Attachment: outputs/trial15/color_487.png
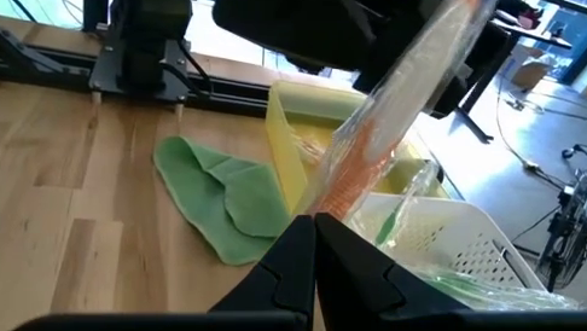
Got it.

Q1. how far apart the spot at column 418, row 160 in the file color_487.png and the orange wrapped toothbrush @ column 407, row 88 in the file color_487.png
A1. I'd say 44.1 cm.

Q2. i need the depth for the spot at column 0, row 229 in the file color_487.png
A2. It's roughly 32.8 cm from the lens.

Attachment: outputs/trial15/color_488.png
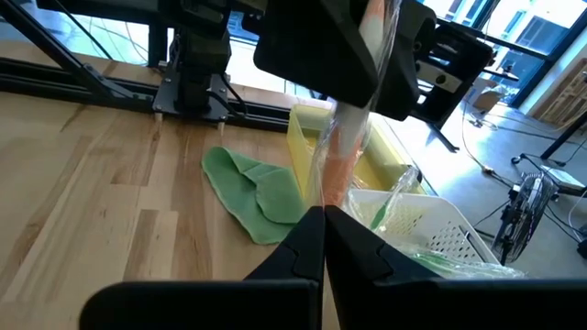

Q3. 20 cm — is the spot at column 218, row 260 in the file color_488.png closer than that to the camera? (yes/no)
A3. no

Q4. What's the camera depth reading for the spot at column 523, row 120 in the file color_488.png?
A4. Estimated at 456.0 cm.

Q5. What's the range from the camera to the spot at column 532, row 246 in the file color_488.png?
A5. That's 203.4 cm.

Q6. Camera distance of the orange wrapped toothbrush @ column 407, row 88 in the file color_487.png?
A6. That's 12.5 cm.

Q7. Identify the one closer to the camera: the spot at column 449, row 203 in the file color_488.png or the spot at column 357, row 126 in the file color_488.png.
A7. The closer one is the spot at column 357, row 126 in the file color_488.png.

